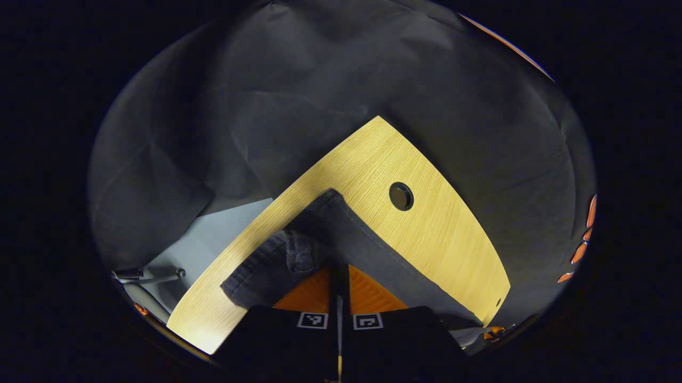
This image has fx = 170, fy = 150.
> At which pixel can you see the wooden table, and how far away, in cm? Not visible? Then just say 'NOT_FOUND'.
[426, 223], 27.1 centimetres
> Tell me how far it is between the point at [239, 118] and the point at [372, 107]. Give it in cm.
Best guess: 37.2 centimetres.
